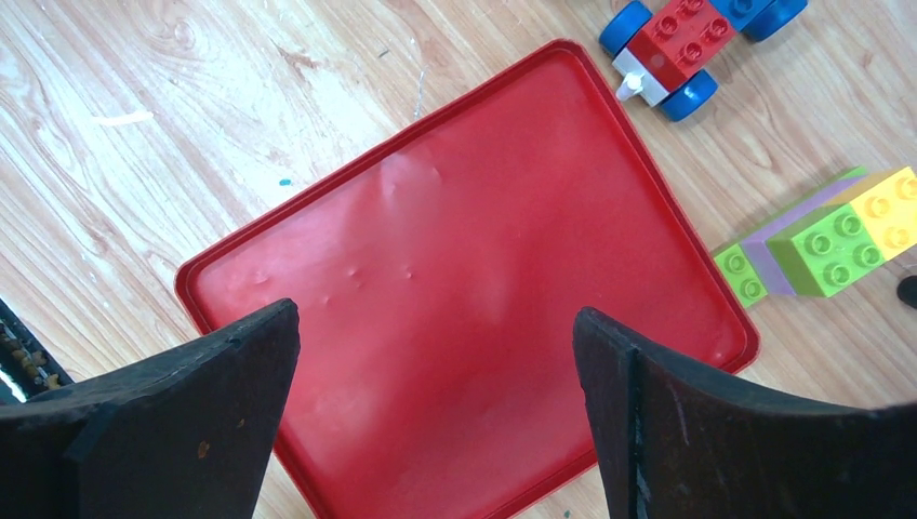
Q: Does the toy car lie left or right of the jaws?
A: Right.
Q: 0.3 m forward along the gripper axis — would that still leave it short of the toy car? Answer yes or no.
A: No.
Q: How far to the left or right of where the gripper is pointing is the red lid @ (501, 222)?
A: 0.031 m right.
Q: Along the approach direction, how far is the red lid past the fingertips?
A: 0.092 m.
